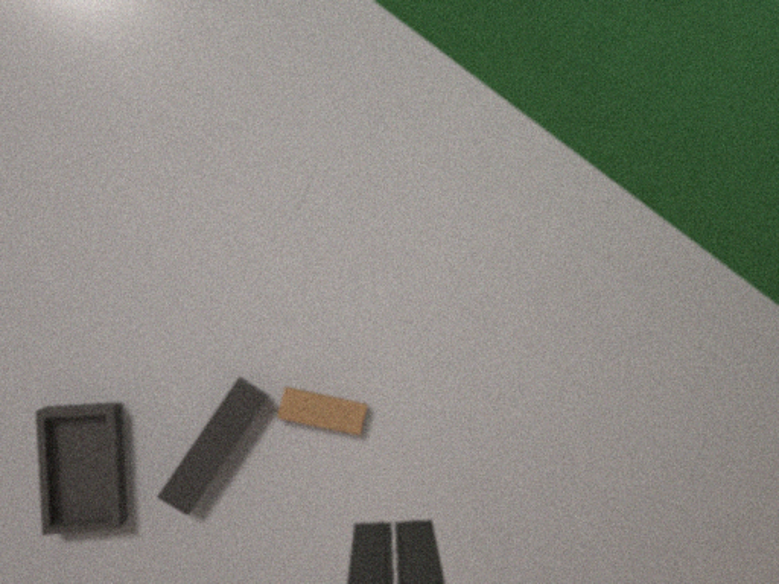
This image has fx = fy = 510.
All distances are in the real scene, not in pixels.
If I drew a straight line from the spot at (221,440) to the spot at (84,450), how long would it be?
Roughly 4 inches
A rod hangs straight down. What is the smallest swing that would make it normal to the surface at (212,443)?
Roughly 0°
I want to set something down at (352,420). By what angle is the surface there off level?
Roughly 0°
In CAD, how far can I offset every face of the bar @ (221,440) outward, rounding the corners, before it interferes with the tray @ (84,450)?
Roughly 1 inch
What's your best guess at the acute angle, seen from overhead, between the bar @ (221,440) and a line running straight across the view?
Roughly 56°
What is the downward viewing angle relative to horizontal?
Roughly 83°
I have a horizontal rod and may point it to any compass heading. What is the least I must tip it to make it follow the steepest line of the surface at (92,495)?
Roughly 0°
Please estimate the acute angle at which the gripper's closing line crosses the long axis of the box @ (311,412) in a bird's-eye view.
Roughly 16°
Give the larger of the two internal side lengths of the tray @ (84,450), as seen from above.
Roughly 3 inches
